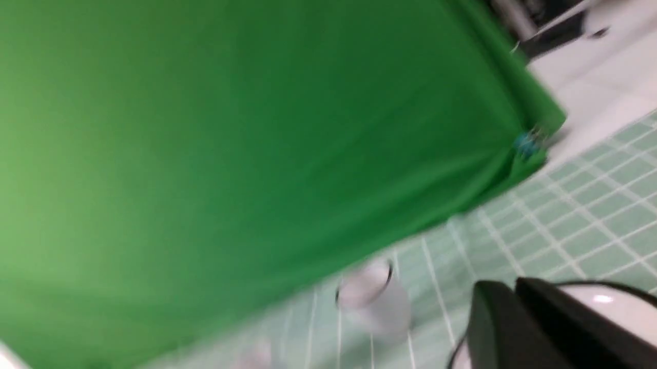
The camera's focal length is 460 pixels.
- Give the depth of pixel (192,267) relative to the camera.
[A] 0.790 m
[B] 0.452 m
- [A]
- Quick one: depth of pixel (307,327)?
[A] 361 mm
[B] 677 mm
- [B]
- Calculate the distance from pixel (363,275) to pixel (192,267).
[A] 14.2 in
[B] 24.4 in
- [A]
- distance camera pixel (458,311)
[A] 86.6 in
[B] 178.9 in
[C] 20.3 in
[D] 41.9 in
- [C]
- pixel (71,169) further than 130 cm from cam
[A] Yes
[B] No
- [B]
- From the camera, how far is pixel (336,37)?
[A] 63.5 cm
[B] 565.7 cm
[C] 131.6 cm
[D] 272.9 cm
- [A]
